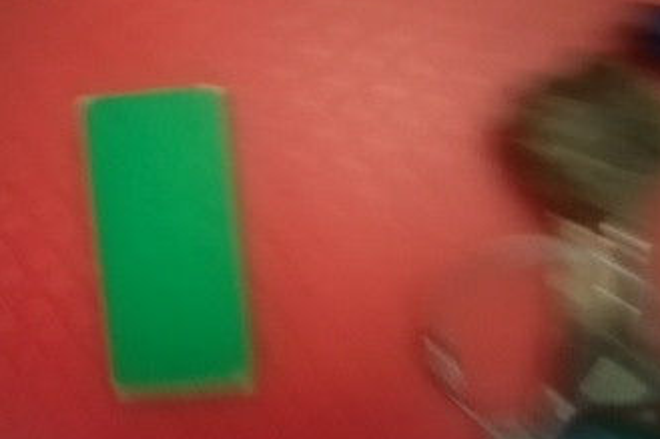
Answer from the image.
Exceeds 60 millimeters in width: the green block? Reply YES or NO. NO
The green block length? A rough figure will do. 74 millimeters
